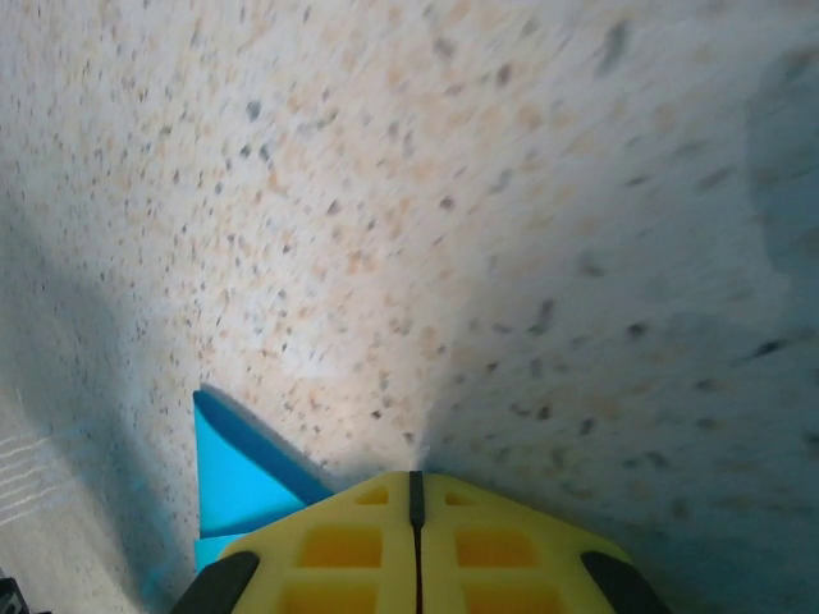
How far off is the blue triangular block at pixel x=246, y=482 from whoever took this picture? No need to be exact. 13 centimetres
